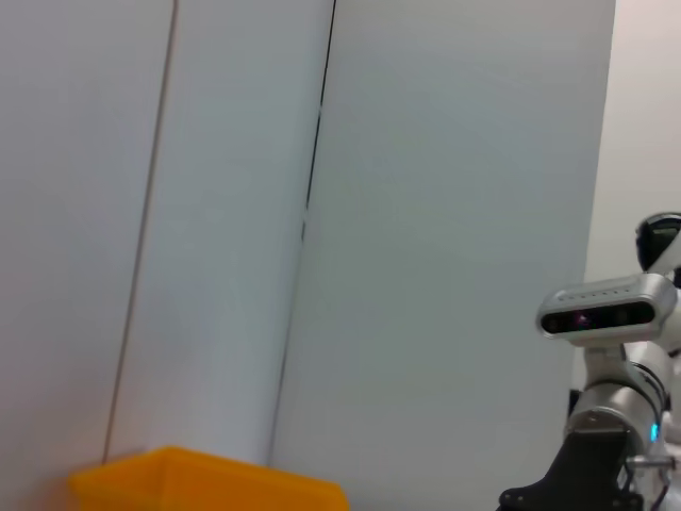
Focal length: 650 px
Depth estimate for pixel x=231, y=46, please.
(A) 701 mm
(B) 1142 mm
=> (A) 701 mm
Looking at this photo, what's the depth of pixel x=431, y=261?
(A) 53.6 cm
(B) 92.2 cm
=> (B) 92.2 cm
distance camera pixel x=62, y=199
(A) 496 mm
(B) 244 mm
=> (A) 496 mm
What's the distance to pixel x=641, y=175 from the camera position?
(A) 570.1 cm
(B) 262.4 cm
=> (B) 262.4 cm
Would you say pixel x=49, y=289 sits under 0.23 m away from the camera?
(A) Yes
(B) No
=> (B) No
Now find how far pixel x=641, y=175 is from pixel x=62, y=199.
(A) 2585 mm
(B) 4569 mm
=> (A) 2585 mm
